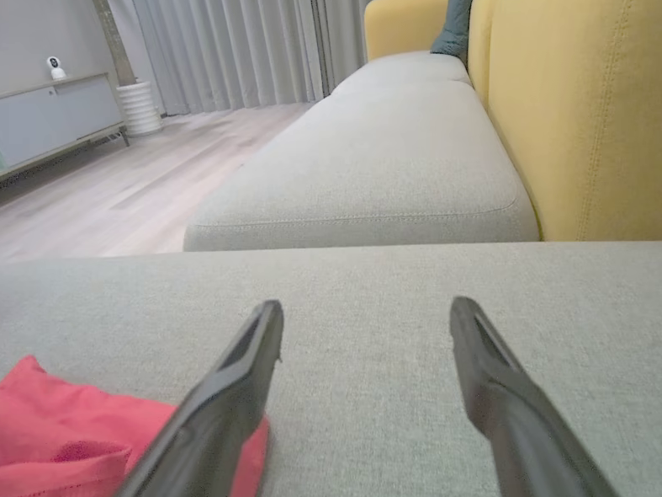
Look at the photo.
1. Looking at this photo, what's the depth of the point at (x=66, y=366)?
About 32.4 centimeters
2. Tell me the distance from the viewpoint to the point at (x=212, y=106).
About 410.0 centimeters
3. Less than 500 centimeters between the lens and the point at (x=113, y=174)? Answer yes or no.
Yes
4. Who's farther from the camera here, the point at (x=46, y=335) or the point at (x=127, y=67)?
The point at (x=127, y=67)
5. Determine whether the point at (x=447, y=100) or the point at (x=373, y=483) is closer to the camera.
The point at (x=373, y=483)
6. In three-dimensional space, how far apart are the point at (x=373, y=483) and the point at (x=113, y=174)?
About 266.7 centimeters
